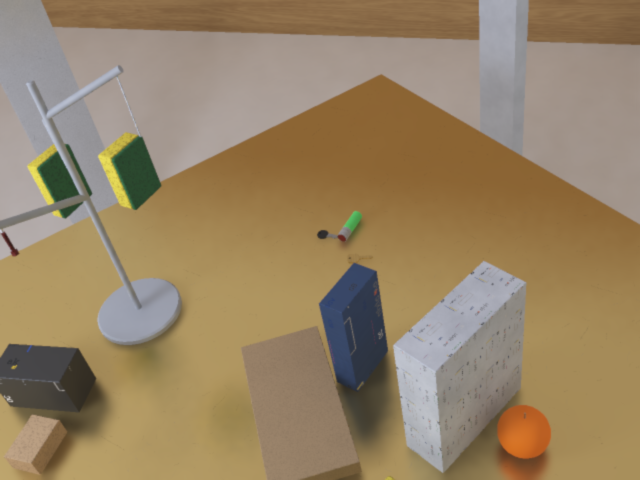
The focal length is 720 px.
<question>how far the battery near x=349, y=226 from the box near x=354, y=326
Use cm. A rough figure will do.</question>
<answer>35</answer>
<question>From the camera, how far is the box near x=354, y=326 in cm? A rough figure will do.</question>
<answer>97</answer>
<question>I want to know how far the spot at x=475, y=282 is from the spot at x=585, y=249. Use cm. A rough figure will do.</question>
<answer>39</answer>
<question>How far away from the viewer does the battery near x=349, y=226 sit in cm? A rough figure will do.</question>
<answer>128</answer>
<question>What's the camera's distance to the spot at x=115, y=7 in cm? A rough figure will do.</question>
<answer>357</answer>
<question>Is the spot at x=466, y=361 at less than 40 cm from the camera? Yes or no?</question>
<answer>No</answer>
